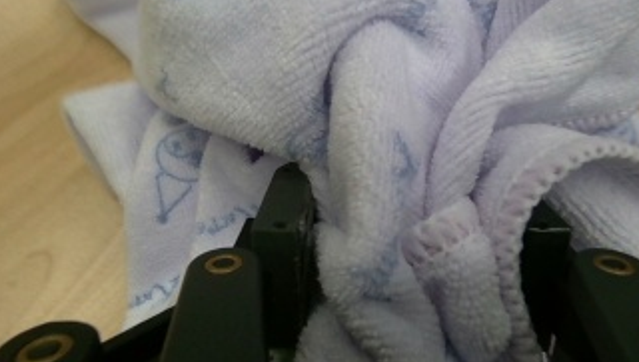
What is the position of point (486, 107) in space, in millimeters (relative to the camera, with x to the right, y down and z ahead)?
(32, -14, 82)

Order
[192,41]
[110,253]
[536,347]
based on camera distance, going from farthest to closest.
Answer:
[110,253] > [192,41] > [536,347]

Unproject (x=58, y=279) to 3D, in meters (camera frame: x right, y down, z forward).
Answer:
(-0.102, 0.039, 0.176)

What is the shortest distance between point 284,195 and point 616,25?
71mm

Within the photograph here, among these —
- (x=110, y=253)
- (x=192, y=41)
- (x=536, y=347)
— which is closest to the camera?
(x=536, y=347)

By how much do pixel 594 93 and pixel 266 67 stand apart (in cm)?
6.9

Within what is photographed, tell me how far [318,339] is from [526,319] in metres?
0.038

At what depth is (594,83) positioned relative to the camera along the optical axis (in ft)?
0.284

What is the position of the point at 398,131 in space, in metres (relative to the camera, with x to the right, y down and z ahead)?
(0.015, -0.009, 0.081)

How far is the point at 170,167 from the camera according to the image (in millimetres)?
155

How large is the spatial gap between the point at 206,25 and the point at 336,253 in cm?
5.6

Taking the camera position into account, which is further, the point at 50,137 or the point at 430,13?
the point at 50,137

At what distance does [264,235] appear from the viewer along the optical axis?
78 millimetres

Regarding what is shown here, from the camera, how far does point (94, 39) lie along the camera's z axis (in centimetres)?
20.4

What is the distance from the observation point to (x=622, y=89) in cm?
8.8

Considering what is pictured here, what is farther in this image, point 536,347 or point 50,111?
point 50,111

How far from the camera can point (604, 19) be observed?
3.05 inches

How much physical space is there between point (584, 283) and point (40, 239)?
0.190 metres

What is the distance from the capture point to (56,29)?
0.202 metres

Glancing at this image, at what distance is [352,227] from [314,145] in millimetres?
25

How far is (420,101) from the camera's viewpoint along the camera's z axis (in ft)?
0.288

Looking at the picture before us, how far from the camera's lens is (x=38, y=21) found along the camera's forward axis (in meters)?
0.201

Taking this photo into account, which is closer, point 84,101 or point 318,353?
point 318,353
